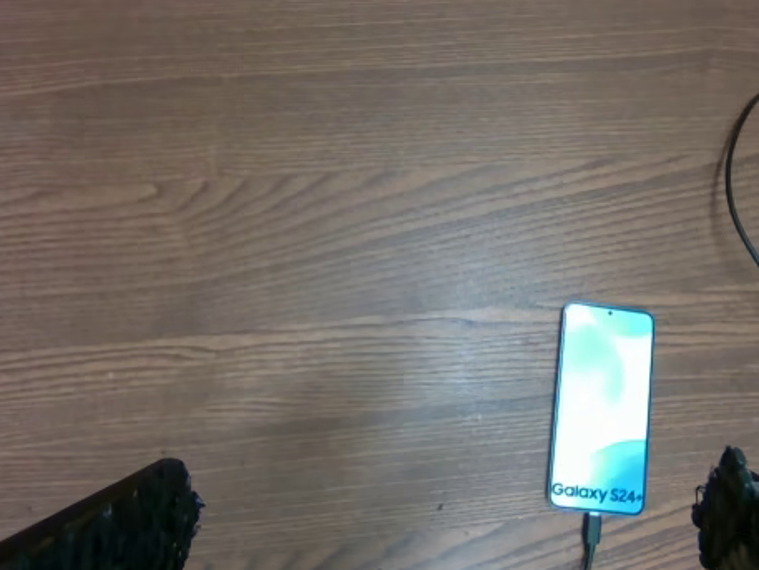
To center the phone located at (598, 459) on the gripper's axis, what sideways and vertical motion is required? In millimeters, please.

Go 108 millimeters to the right and 219 millimeters down.

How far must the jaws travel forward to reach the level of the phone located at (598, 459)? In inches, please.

The phone located at (598, 459) is 9.7 inches ahead.

